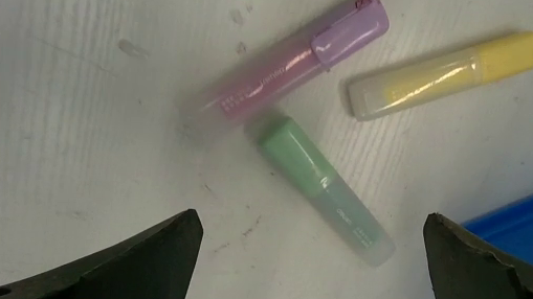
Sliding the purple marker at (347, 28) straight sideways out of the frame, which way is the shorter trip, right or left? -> Right.
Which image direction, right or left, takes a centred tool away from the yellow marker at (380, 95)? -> Left.
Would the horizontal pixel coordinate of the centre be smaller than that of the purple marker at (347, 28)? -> Yes.
